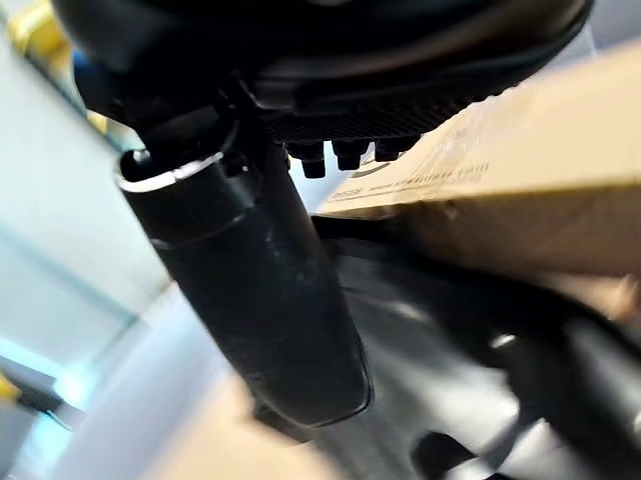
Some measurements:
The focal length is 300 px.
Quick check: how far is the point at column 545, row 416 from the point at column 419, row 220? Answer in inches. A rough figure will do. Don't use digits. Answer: four inches
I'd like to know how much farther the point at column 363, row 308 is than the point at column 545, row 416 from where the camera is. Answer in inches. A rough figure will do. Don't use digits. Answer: two inches
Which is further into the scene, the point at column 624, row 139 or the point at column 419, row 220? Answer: the point at column 419, row 220
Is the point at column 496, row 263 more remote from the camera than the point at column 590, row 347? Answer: yes
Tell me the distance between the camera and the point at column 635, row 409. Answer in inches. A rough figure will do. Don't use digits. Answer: three inches
